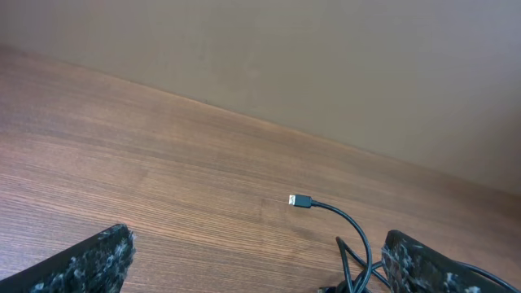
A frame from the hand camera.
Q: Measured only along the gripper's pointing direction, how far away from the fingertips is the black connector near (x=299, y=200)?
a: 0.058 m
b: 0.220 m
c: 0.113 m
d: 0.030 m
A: b
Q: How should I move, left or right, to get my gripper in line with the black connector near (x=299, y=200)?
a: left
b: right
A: b
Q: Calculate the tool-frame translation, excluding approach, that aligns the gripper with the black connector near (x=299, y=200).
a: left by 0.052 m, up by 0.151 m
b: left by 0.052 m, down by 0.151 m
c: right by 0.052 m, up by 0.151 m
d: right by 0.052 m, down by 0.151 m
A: d
